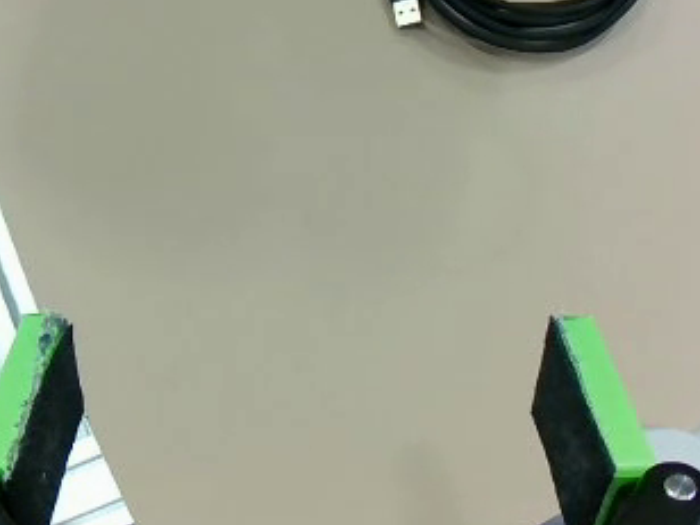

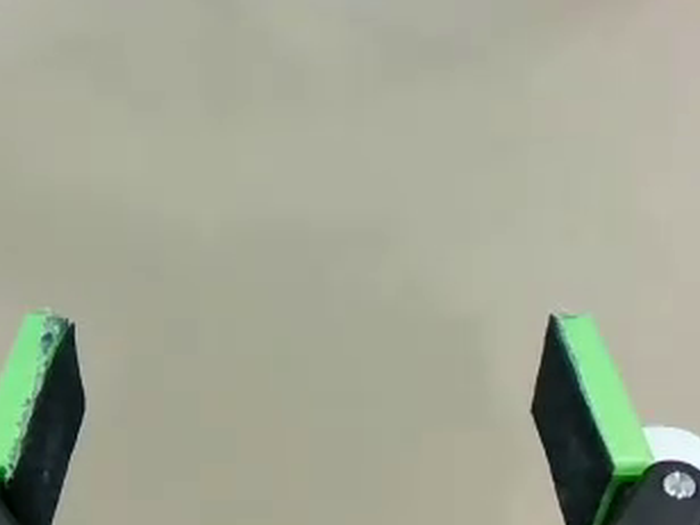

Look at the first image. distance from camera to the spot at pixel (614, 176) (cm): 38.6
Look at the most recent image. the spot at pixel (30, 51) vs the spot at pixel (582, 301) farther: spot at pixel (30, 51)
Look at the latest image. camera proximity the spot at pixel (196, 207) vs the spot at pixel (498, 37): spot at pixel (196, 207)
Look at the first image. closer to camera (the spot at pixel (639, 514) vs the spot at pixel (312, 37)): spot at pixel (639, 514)
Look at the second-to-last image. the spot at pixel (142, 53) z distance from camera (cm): 36.9
